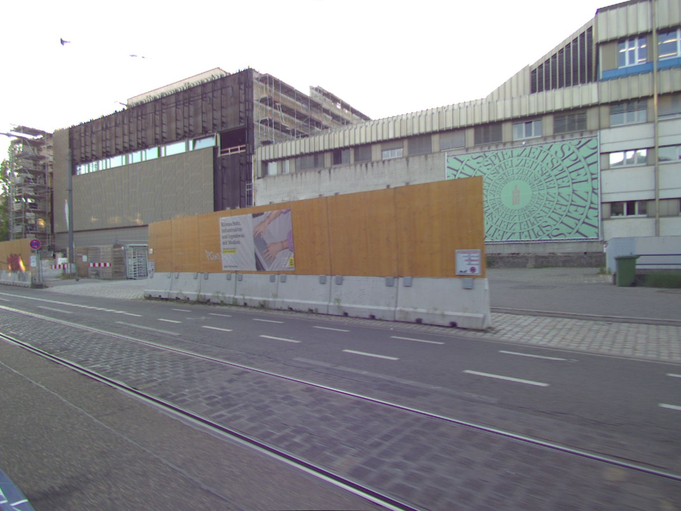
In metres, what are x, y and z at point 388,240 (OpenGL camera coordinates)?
(1.11, 0.34, -9.89)

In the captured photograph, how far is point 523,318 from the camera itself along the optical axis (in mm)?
9932

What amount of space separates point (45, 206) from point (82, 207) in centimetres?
1055

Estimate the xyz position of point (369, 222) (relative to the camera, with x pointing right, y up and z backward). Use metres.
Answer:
(0.69, 0.78, -10.19)

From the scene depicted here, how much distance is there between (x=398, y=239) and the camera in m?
9.73

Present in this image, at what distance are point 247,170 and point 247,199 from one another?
9.08 feet

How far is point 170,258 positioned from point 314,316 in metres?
7.92

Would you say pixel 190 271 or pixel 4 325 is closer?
pixel 4 325

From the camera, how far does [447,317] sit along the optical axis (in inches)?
349

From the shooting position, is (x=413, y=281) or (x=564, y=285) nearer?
(x=413, y=281)

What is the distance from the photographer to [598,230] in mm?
27005

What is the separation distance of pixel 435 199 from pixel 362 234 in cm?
203

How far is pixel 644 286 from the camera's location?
14866 mm

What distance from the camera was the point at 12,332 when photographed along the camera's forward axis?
28.6 ft

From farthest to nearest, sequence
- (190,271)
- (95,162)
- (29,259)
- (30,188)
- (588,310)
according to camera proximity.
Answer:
(30,188) > (95,162) > (29,259) > (190,271) > (588,310)

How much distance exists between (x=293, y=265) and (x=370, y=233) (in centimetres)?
270

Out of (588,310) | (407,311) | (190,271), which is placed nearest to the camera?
(407,311)

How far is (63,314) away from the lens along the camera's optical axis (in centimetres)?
1188

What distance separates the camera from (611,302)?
37.1 ft

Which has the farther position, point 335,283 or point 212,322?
point 335,283

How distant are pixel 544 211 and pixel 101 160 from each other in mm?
52060

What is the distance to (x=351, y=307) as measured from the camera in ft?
34.4

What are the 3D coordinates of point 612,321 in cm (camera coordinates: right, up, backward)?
(576, -136, -929)
